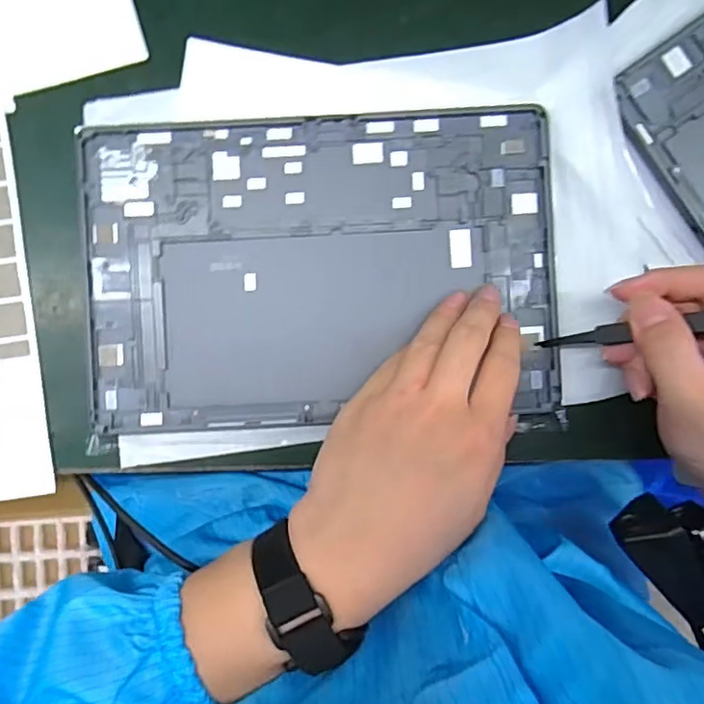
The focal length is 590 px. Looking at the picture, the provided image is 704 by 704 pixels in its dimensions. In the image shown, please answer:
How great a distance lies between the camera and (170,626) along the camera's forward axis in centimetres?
25.6

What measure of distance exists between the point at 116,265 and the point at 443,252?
181mm

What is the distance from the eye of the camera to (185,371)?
32.0cm

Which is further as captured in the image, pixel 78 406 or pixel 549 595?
pixel 78 406

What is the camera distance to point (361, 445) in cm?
27.1

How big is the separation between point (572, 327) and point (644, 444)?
70mm

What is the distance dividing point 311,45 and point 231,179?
92 mm

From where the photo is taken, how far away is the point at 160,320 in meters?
0.32

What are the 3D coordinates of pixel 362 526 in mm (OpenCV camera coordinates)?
(4, 76, 258)

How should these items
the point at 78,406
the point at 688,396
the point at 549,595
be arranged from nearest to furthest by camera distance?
the point at 549,595 → the point at 688,396 → the point at 78,406

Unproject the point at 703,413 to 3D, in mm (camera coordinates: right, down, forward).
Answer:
(155, 27, 276)

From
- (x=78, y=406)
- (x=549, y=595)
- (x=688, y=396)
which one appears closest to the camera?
(x=549, y=595)

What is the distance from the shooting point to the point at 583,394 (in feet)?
1.09

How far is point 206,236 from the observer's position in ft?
1.05

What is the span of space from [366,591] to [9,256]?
0.26m

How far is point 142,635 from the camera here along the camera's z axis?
25.6cm

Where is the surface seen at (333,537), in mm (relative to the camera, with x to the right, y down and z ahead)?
(-9, 80, 256)

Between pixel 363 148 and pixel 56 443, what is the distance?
9.28 inches

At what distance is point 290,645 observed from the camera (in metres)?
0.25

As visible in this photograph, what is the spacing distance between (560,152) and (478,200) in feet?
0.16

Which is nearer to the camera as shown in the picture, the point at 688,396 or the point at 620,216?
the point at 688,396

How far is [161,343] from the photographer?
0.32 meters
